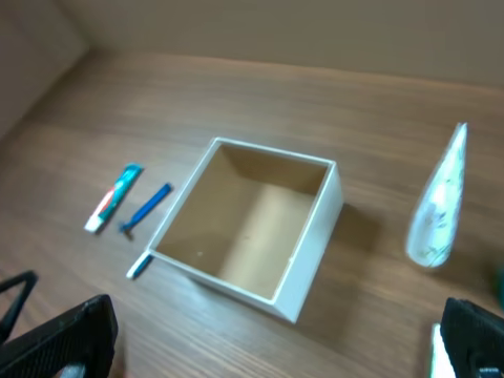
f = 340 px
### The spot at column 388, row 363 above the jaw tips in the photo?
No.

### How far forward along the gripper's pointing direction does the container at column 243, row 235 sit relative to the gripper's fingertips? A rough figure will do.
Only counting the approach direction, the container at column 243, row 235 is forward of the fingertip plane by 37 cm.

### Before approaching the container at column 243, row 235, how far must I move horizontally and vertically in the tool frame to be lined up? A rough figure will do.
The sideways and vertical offset from the gripper's axis to the container at column 243, row 235 is 7 cm left and 21 cm down.

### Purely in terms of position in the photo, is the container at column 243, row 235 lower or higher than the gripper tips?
In the photo, the container at column 243, row 235 appears higher than the gripper tips.

